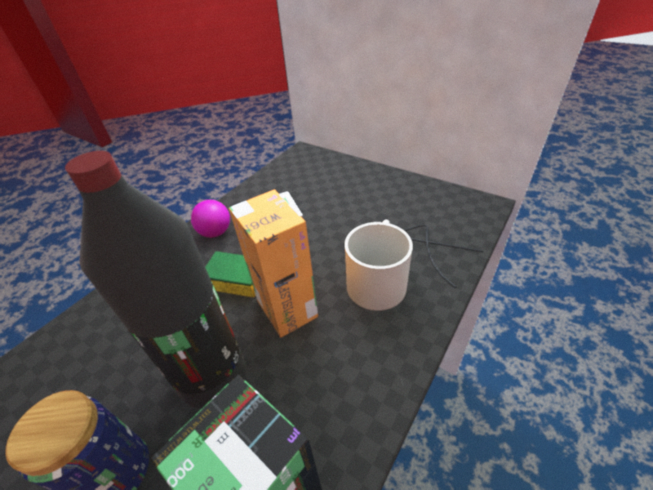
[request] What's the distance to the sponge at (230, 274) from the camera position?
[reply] 0.549 meters
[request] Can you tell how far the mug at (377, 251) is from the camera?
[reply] 0.566 meters
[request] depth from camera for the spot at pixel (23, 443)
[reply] 0.298 meters
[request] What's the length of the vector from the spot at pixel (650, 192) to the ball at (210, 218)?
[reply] 2.105 meters
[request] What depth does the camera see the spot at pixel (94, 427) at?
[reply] 0.314 meters
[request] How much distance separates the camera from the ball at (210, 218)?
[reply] 0.619 meters
